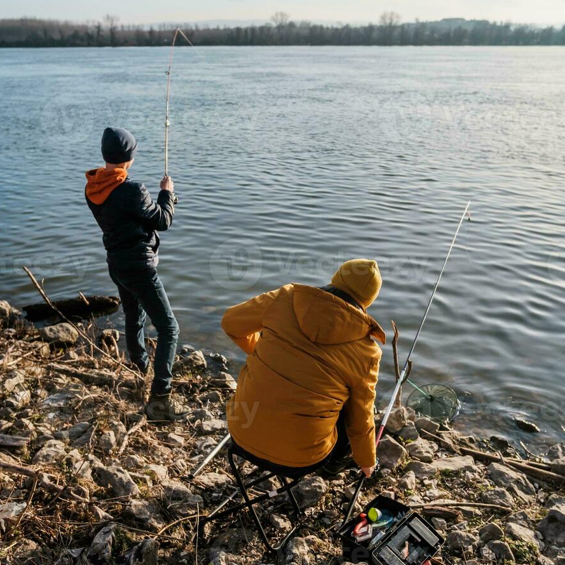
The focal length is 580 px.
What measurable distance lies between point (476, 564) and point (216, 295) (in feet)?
18.3

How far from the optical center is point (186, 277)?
868cm

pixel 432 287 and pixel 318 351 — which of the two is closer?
pixel 318 351

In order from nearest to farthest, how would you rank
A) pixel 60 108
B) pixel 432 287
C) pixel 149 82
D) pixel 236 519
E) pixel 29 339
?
pixel 236 519 → pixel 29 339 → pixel 432 287 → pixel 60 108 → pixel 149 82

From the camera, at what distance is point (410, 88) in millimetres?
32184

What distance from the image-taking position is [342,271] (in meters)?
2.87

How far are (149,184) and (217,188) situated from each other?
158cm

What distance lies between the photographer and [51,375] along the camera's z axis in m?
5.16

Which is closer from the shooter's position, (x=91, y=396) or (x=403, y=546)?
(x=403, y=546)

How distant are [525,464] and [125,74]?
1609 inches

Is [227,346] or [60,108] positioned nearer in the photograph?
[227,346]

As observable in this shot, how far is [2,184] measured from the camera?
44.5 ft

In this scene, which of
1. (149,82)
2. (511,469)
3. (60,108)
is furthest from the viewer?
(149,82)

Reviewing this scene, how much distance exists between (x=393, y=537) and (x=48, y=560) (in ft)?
5.83

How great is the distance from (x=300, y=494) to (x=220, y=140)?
16.4 meters

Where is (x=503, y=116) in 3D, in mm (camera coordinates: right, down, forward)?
(8788, -6589, 22704)

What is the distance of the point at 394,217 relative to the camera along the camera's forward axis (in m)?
11.1

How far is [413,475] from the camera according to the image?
3.95 m

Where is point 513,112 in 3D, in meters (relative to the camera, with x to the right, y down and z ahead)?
(9.61, -7.08, 23.74)

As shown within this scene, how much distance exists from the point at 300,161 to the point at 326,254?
278 inches

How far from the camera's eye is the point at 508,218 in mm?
10802

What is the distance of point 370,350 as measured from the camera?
2861 mm

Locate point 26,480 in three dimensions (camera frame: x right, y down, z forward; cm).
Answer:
(-150, 116, 339)
